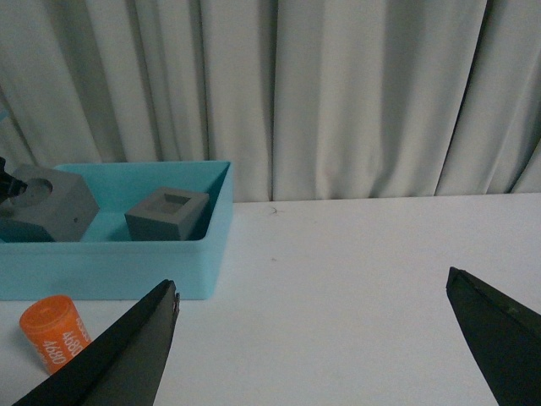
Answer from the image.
* **remaining stroke from the gripper tips to the orange cylinder located at (51, 323) (centimetres):** 14.5
* **shift to point the fingers at the orange cylinder located at (51, 323) (centimetres; positive means right and down):** -21.9, +18.7
* **the square-recess cube located at (166, 216) left-right offset relative to the gripper (centimetres; positive means right):** -15.7
